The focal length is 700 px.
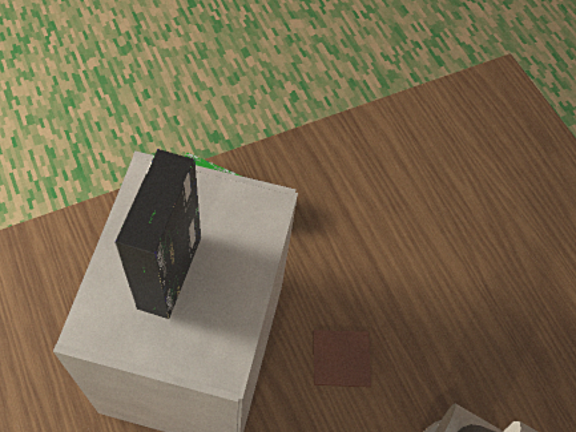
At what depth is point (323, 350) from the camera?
1072mm

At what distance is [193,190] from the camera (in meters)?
0.705

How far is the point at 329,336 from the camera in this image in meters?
1.082

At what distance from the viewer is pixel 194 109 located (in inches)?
87.38

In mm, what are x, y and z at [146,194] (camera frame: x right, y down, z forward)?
(-132, -20, 648)

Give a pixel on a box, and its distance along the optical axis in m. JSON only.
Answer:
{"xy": [161, 233], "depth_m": 0.631}

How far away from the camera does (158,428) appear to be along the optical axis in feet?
3.249

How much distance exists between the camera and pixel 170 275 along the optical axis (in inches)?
28.12

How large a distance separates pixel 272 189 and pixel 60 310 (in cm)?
43.7

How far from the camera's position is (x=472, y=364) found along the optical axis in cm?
108.6

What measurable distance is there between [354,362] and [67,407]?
431 millimetres

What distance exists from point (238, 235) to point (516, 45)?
191.2cm

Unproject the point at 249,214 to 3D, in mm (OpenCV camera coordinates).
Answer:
(-47, -1, 841)

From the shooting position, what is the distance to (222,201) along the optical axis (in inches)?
33.36
